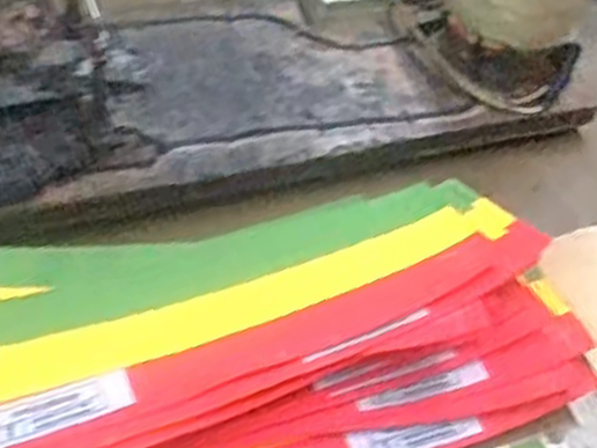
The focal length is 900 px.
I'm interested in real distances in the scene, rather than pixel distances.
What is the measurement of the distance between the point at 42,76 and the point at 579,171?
30.2 centimetres

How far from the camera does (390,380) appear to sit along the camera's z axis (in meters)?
0.402

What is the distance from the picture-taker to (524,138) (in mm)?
510

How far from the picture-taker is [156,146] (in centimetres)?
46.4

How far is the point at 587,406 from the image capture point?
0.409 m

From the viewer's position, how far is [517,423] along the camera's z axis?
393 millimetres

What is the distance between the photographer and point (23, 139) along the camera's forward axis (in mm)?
448

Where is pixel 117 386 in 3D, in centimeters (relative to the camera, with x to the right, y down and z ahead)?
(-7.2, 6.5, 36.2)

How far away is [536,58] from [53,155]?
27.1cm

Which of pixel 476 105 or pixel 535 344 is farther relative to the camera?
pixel 476 105

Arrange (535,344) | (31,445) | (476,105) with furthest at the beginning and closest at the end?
(476,105), (535,344), (31,445)

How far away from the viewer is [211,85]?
1.659 ft

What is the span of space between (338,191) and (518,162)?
0.110m

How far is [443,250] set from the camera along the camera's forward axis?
0.409 metres

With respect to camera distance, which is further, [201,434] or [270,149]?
[270,149]

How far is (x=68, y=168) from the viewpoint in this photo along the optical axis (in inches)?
17.47

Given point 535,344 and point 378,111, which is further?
point 378,111

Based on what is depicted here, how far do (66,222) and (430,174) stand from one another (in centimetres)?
19.2

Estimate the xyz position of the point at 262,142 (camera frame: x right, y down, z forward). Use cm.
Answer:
(-1.9, -4.3, 47.7)

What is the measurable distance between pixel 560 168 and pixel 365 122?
4.70 inches

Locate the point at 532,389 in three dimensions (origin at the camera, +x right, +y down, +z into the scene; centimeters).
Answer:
(10.4, 7.3, 39.7)

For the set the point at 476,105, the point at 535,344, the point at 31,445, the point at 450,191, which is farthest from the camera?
the point at 476,105
